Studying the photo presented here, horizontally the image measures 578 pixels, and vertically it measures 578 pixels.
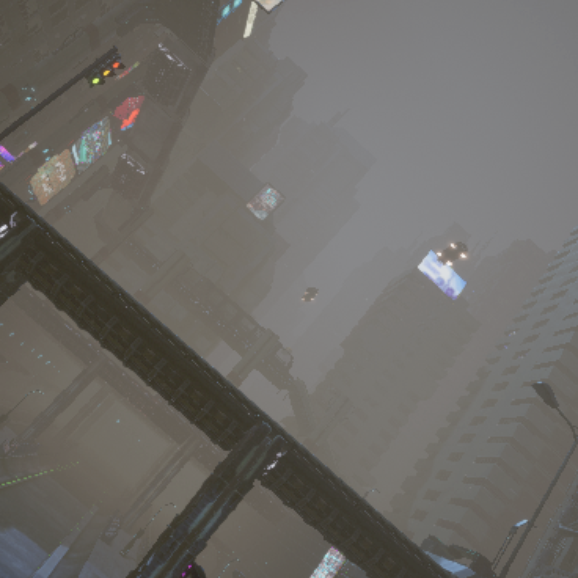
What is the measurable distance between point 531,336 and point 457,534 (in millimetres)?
32857

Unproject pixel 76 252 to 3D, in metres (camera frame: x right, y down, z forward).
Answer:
(-8.93, -1.41, 21.05)

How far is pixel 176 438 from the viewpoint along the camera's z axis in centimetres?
5311

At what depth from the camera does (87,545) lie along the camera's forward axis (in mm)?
36980

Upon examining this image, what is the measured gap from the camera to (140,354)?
21046 millimetres

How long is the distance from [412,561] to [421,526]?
41498 mm

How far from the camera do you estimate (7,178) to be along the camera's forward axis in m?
48.8

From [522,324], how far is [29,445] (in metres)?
69.0

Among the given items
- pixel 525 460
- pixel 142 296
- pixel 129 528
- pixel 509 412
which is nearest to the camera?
pixel 129 528

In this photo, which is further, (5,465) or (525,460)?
(525,460)

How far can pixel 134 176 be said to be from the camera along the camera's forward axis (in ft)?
201

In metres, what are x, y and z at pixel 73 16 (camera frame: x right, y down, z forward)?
(-21.63, -26.71, 52.59)

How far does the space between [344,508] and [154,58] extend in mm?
47495

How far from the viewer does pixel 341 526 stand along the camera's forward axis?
68.4 ft

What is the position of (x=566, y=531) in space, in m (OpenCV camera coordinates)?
(21.14, 18.73, 37.22)

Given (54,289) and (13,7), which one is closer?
(54,289)

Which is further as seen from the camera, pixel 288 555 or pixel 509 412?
pixel 509 412

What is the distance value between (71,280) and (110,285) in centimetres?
161

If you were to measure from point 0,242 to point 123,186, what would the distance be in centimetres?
4343

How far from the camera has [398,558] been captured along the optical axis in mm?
21114

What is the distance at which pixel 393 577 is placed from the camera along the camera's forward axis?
823 inches

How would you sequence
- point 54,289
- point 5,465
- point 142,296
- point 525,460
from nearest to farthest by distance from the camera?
point 54,289 < point 5,465 < point 525,460 < point 142,296

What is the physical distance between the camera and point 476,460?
5951cm
